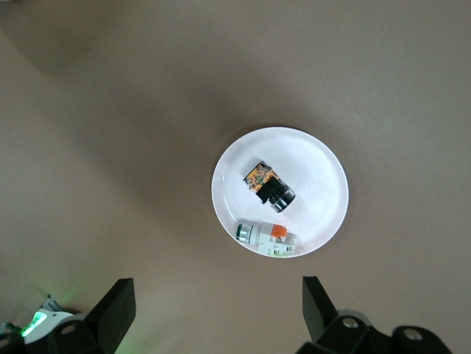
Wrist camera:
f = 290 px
does the gripper need to shift right to line up with the white plate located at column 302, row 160
True or false? true
What is the projected distance from the fingertips to the white plate along the approach direction? No need to be exact. 9 inches
